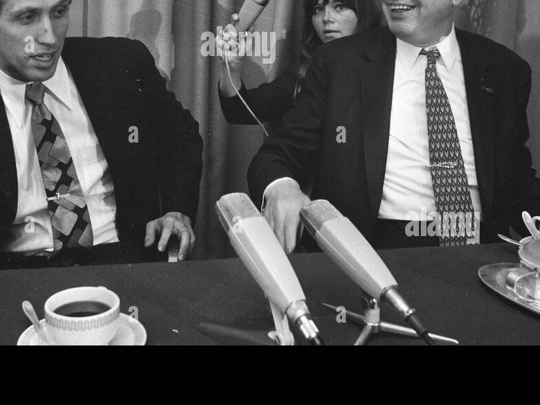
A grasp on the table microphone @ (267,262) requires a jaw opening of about 4.3 cm.
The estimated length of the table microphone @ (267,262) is 19.6 cm.
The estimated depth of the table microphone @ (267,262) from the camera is 98.8 cm.
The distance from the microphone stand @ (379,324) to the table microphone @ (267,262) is 16.8 cm.
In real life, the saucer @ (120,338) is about 14.5 cm long.
